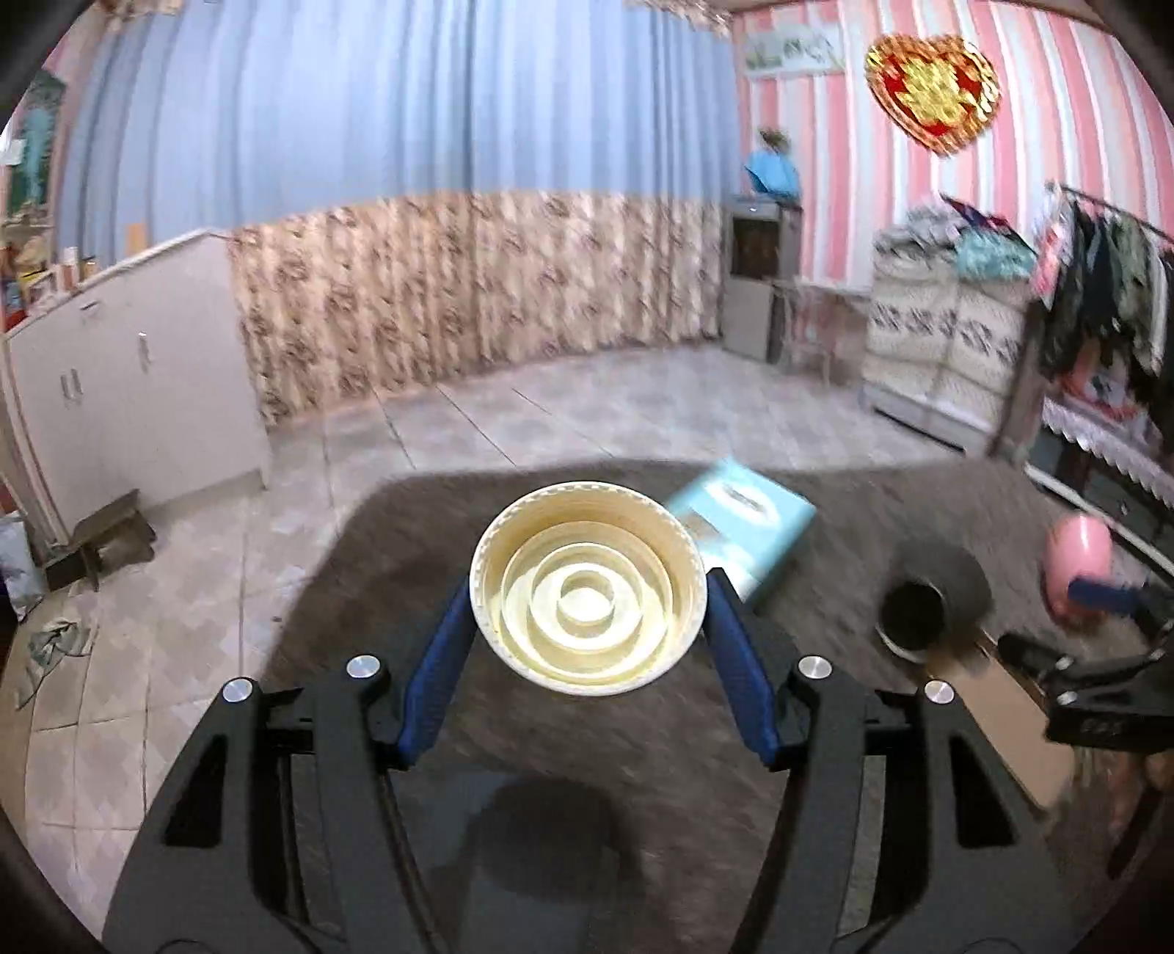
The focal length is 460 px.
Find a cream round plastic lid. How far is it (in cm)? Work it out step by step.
Pixel: (587, 588)
Edge pixels: (469, 588), (706, 588)
Apparent size = 706 - 469 = 237 px
Physical size ≈ 5.9 cm
Depth = focal length × physical size / apparent size = 460 × 5.9 / 237 = 11.5 cm
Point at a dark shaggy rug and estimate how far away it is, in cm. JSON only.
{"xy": [646, 734], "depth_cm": 19.6}
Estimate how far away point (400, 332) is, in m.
1.972
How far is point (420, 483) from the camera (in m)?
0.378
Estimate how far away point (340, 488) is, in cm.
135.1
